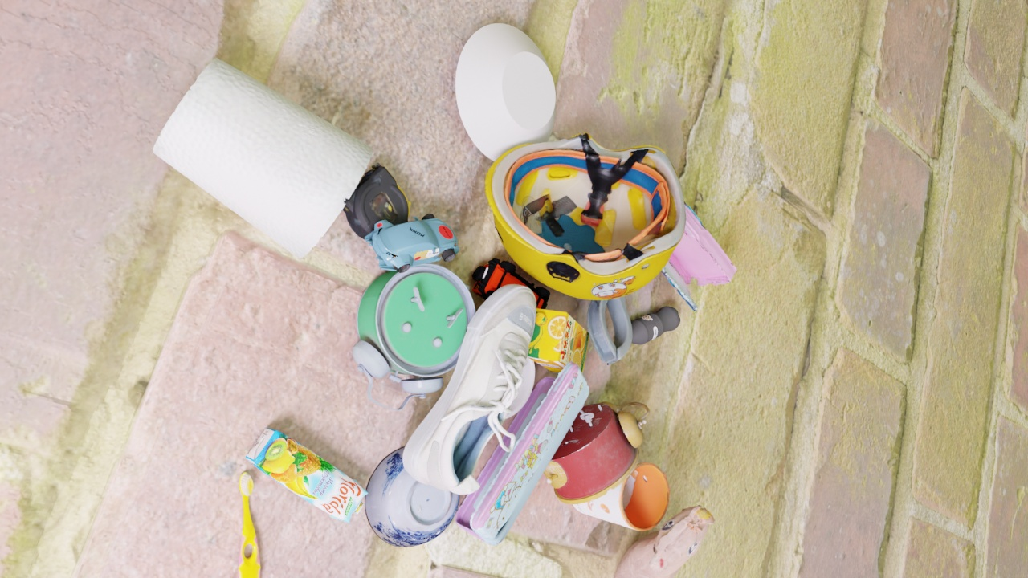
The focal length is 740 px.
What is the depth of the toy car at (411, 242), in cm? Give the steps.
Edges: (373, 249), (454, 233)
Actual span ≈ 8.8 cm
Apparent span = √((454 − 373)² + (249 − 233)²) = 83 px
Depth = focal length × actual span / apparent span = 740 × 8.8 / 83 = 78.5 cm
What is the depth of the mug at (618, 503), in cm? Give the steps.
Edges: (582, 513), (658, 467)
Actual span ≈ 11.3 cm
Apparent span = √((658 − 582)² + (513 − 467)²) = 89 px
Depth = focal length × actual span / apparent span = 740 × 11.3 / 89 = 94.0 cm
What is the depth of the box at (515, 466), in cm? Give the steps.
Edges: (578, 366), (474, 535)
Actual span ≈ 22.6 cm
Apparent span = √((578 − 474)² + (535 − 366)²) = 198 px
Depth = focal length × actual span / apparent span = 740 × 22.6 / 198 = 84.5 cm
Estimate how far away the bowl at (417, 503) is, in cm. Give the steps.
Edges: (374, 470), (443, 531)
Actual span ≈ 10.2 cm
Apparent span = √((443 − 374)² + (531 − 470)²) = 92 px
Depth = focal length × actual span / apparent span = 740 × 10.2 / 92 = 82.0 cm
